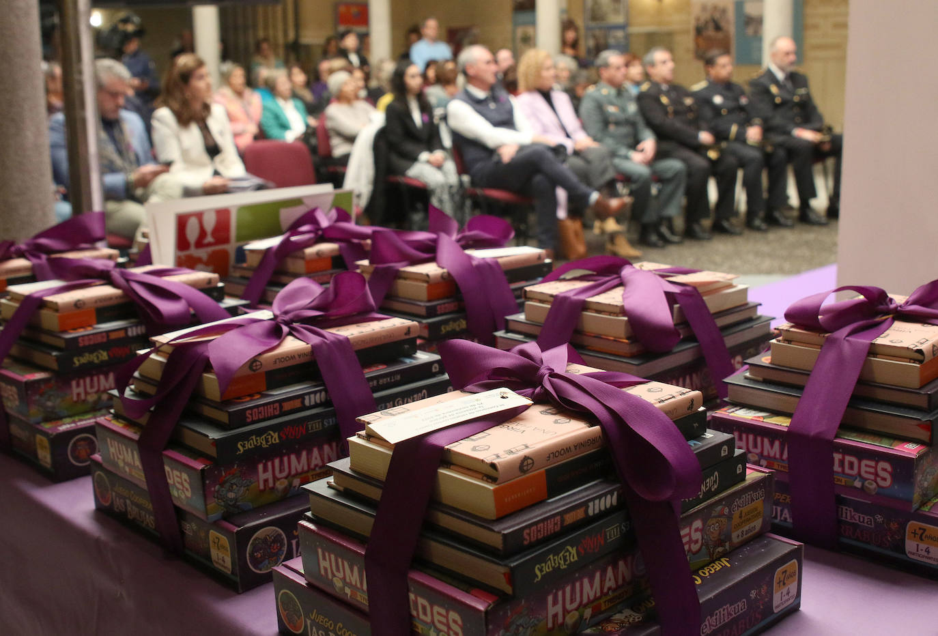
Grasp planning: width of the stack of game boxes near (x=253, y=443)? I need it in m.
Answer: Best guess: 0.24 m.
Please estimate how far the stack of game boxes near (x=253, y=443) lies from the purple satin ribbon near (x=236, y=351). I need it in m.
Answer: It comes to 0.09 m.
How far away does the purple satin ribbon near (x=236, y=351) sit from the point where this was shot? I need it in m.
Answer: Its depth is about 1.35 m.
